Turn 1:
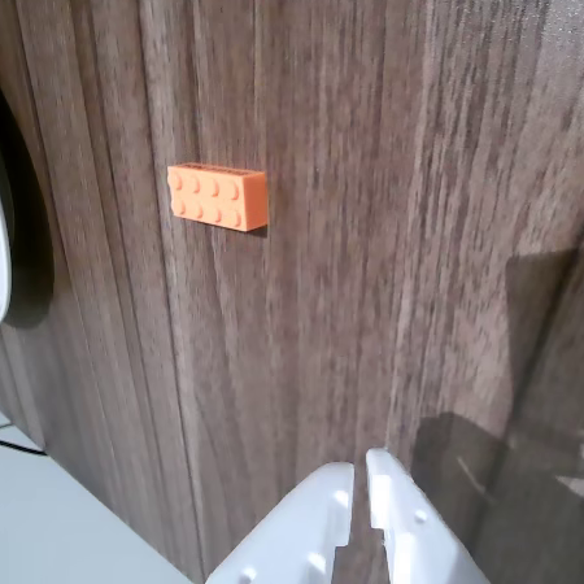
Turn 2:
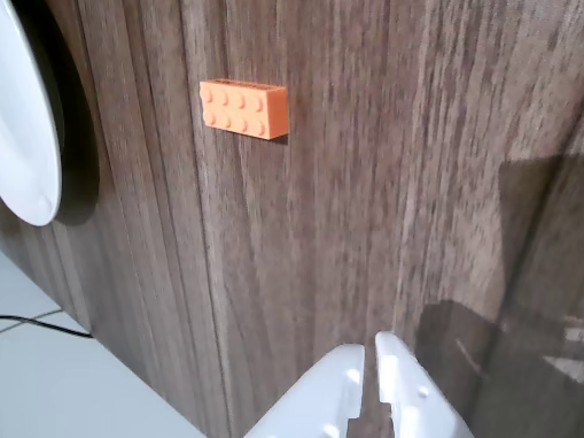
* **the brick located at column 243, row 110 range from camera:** 14.4 cm.
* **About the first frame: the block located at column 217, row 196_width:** 1.8 cm.
